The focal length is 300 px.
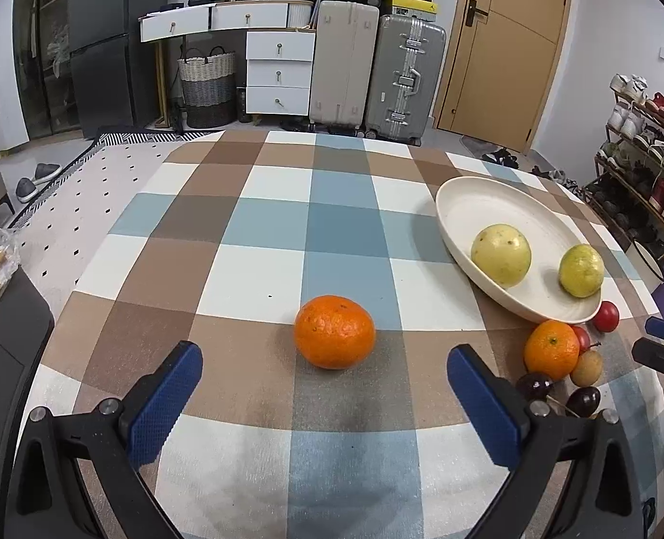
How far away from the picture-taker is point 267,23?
1.21 meters

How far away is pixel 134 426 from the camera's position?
55 mm

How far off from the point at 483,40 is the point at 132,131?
280.9cm

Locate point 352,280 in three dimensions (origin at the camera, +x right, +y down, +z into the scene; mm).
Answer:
(17, 9, 249)

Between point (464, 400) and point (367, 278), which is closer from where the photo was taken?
point (464, 400)

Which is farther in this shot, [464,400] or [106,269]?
[106,269]

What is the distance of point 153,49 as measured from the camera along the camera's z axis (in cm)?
129.5

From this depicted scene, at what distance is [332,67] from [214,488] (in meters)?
1.84

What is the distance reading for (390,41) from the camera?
1277mm

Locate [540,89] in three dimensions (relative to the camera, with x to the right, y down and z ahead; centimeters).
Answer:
(192.1, -160.7, 178.7)

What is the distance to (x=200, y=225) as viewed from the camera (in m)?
0.27

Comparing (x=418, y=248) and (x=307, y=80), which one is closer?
(x=418, y=248)

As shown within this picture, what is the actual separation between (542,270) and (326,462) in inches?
12.17

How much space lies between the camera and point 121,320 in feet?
0.61

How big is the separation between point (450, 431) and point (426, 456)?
0.03 metres

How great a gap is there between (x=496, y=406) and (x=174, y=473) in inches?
6.74

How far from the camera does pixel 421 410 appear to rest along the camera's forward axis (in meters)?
0.18

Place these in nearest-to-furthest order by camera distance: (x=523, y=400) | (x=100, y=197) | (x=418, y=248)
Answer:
(x=523, y=400)
(x=418, y=248)
(x=100, y=197)

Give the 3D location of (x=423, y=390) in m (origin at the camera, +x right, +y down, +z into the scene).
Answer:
(0.064, 0.085, 0.187)

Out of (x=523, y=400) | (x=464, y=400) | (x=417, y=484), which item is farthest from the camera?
(x=417, y=484)

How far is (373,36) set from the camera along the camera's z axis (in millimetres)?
1263

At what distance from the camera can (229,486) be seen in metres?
0.13

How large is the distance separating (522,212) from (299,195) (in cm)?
31.5
